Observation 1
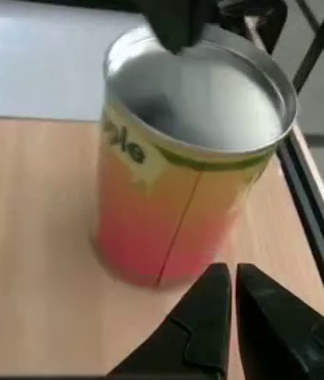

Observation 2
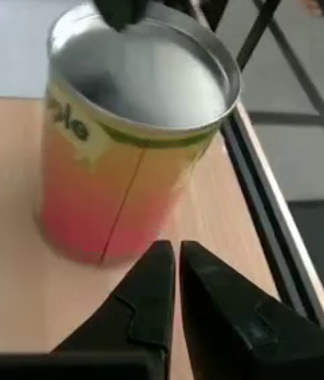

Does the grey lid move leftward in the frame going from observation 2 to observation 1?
No.
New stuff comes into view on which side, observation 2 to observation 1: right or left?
Left.
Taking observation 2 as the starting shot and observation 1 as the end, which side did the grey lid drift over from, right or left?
Left.
